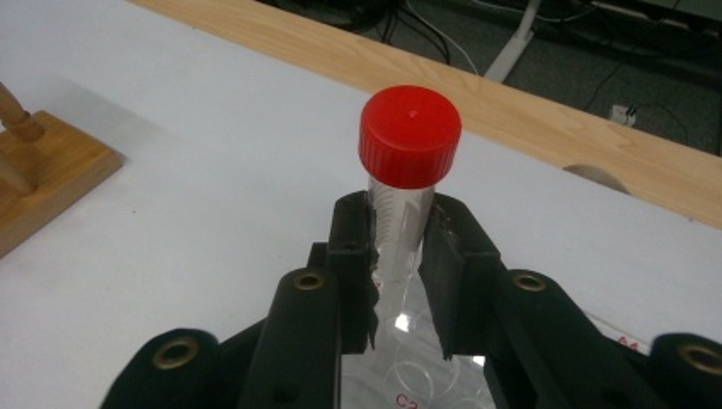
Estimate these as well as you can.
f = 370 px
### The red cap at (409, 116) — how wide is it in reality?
About 1.6cm.

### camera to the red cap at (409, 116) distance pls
About 6.1cm.

